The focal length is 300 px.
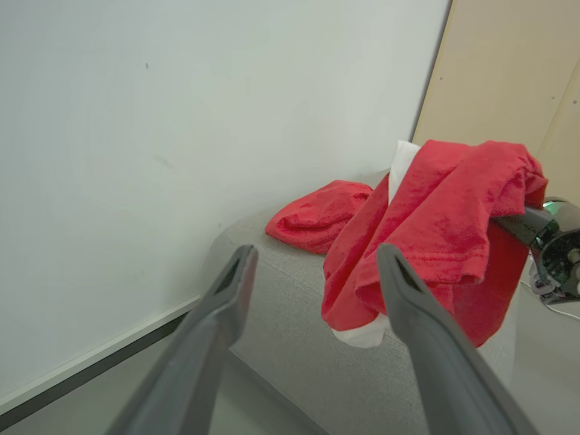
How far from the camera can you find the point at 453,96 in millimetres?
1441

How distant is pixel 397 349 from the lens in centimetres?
38.1

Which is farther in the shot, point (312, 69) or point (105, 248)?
point (312, 69)

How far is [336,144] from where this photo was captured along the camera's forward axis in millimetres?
1051

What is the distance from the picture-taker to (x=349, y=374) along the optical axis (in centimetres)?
40.3

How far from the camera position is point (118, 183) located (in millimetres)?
531

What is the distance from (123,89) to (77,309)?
0.398 meters

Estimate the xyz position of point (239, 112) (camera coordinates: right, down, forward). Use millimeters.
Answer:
(-113, -238, 682)

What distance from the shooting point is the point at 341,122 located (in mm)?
1024

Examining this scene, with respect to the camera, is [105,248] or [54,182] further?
[105,248]

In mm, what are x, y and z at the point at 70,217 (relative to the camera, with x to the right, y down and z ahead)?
(-355, 0, 488)

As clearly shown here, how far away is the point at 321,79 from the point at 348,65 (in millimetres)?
150

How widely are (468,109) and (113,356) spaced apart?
1714 millimetres

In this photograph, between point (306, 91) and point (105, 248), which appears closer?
point (105, 248)

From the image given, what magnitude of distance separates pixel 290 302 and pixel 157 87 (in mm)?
433

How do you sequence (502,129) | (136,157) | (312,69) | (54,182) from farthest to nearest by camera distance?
1. (502,129)
2. (312,69)
3. (136,157)
4. (54,182)

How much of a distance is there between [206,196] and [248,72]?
0.952ft

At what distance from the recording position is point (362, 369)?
39.2cm

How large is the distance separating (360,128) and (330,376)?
96.4cm

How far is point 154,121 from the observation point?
0.543 m

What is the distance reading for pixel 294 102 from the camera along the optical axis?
808mm

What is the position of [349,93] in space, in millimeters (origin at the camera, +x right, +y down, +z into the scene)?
(203, -422, 1001)

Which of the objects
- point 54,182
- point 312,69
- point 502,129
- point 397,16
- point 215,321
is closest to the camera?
point 215,321
